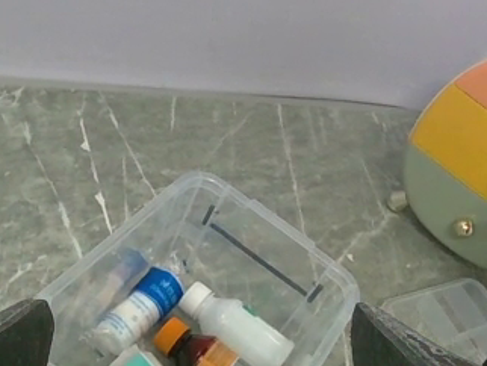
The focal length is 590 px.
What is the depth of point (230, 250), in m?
0.511
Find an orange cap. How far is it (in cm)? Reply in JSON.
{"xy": [174, 328], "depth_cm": 47.0}
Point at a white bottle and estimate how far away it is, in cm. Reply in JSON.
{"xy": [226, 318], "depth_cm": 48.8}
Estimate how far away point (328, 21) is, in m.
0.740
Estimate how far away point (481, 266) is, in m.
0.677
